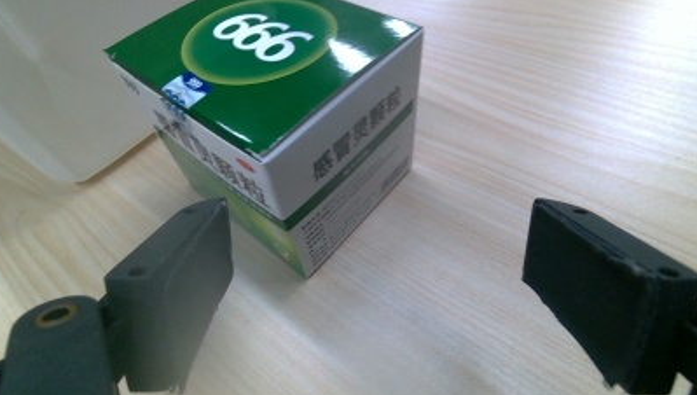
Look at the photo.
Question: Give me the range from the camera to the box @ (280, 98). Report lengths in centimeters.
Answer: That's 10.8 centimeters.

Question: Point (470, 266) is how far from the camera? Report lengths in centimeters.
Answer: 15.4 centimeters, roughly.

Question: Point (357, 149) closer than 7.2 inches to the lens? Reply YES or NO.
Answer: YES

